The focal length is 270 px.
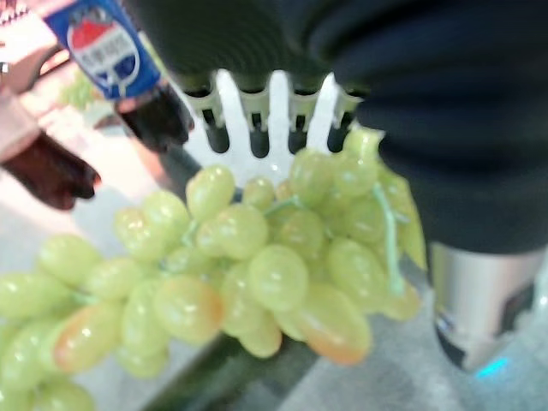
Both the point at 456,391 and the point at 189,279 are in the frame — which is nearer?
the point at 189,279

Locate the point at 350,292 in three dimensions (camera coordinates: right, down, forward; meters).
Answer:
(0.028, 0.027, 0.104)

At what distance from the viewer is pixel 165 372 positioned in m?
0.16

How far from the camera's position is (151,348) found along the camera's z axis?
0.337 ft

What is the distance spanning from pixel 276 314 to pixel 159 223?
6.5cm

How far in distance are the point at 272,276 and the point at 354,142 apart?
0.08 metres

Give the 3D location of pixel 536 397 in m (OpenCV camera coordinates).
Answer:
(0.119, 0.080, 0.121)

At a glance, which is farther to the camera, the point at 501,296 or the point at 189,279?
the point at 189,279

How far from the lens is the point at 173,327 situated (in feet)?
0.31

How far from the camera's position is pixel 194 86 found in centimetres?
9.7

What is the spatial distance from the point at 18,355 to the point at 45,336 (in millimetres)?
14

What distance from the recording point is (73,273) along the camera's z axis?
12.9 cm

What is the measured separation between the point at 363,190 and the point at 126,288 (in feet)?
0.37

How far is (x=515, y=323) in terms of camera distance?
0.234 feet

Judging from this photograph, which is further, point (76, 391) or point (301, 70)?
point (76, 391)

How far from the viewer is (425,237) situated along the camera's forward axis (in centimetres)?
7.3

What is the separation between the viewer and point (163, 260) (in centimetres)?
11.8
